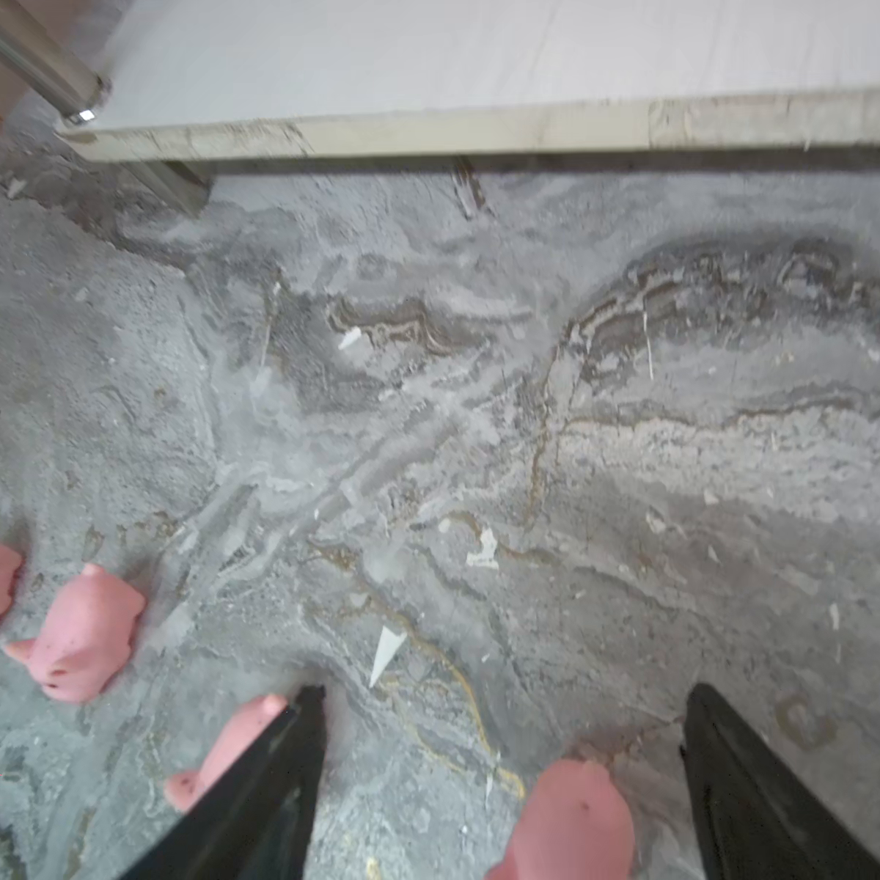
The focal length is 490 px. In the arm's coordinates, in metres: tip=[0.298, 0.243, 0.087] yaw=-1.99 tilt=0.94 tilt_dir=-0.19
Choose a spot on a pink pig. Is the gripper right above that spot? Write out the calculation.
Pink pig: pixel (565, 822)
Going straight down, the gripper lands at: (579, 702)
Offset right in the image ≈ -0.002 m
Offset up in the image ≈ -0.025 m
Image right, in the arm's axes = (cos(yaw), sin(yaw)) = (cos(-1.99), sin(-1.99)) = (-0.407, -0.913)
Image up, in the arm's axes = (-sin(yaw), cos(yaw)) = (0.913, -0.407)
Move = offset right · image right + offset up · image up = -0.002 · (-0.407, -0.913) + (-0.025) · (0.913, -0.407) = (-0.022, 0.012) m
Goal = tip + move = (0.298, 0.243) + (-0.022, 0.012) = (0.276, 0.255) m
Length of the move = √((-0.022)² + 0.012²) = 0.025 m
Lined up (within 0.02 m)? 0.025 ≥ 0.02, so no
